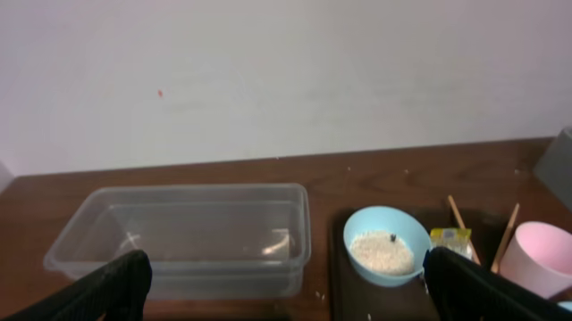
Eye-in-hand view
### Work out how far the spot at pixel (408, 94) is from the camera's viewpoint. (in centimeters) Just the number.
56.5

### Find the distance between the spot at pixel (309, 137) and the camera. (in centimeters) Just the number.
61.2

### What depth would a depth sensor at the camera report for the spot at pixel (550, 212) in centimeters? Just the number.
50.0

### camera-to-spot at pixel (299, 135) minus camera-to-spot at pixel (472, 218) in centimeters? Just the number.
11.1

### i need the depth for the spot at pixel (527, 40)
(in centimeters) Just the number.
51.4

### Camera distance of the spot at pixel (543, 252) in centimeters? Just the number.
37.2

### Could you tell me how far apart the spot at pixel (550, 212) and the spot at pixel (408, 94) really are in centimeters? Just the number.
31.9

